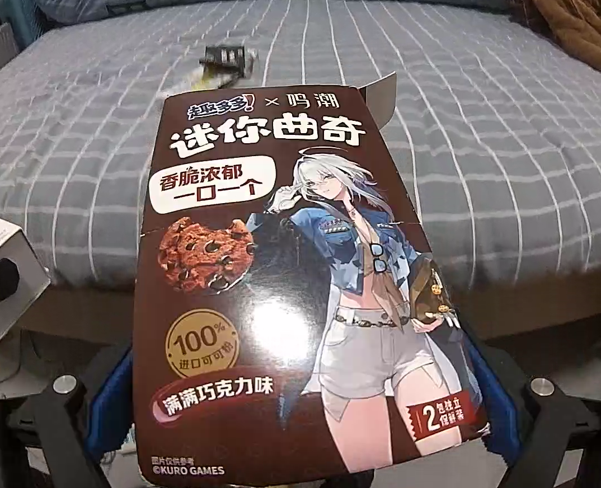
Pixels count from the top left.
- Point to the brown cookie box.
= (292, 280)
